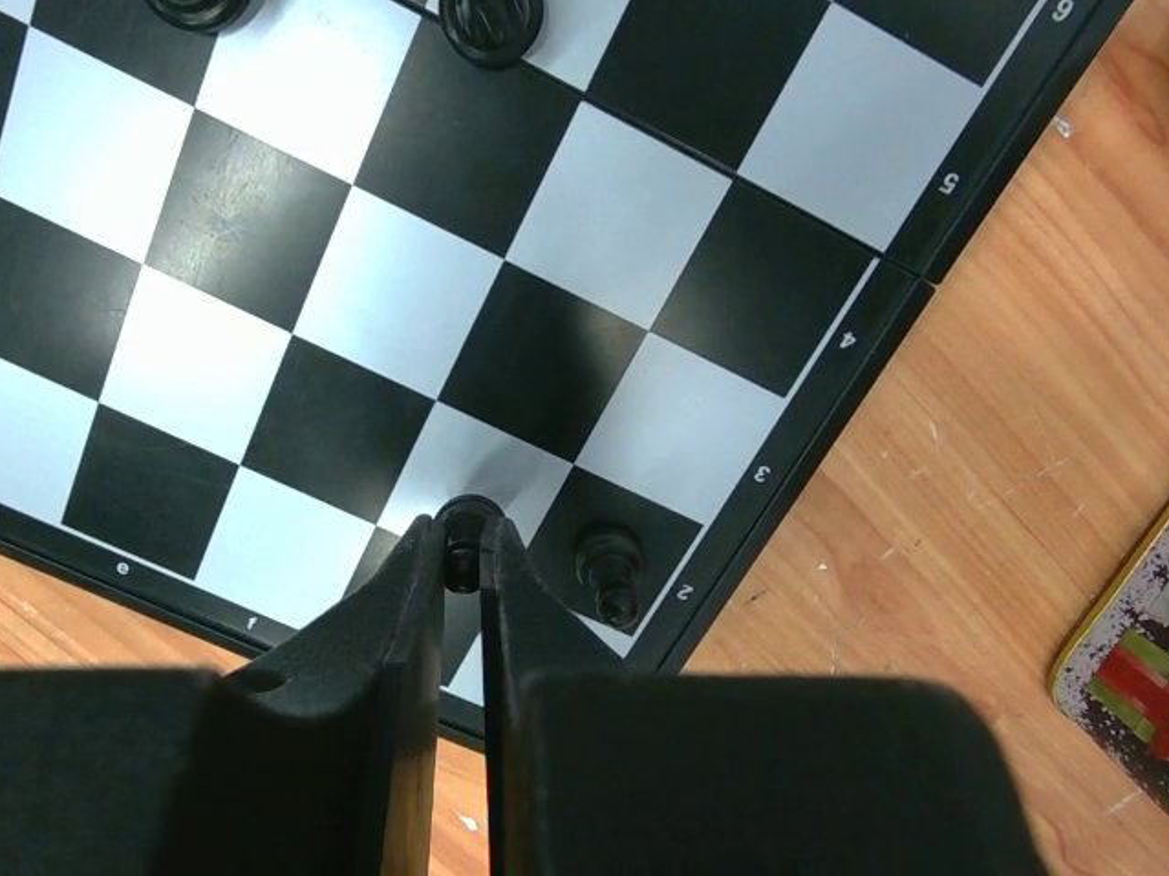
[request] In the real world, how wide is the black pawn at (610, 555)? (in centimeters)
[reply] Roughly 1.3 cm.
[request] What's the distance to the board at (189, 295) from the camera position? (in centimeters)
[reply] 15.5 cm, roughly.
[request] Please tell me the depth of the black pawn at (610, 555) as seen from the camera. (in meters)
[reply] Maybe 0.163 m.
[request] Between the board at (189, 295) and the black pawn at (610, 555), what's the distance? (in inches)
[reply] The distance is about 3.9 in.
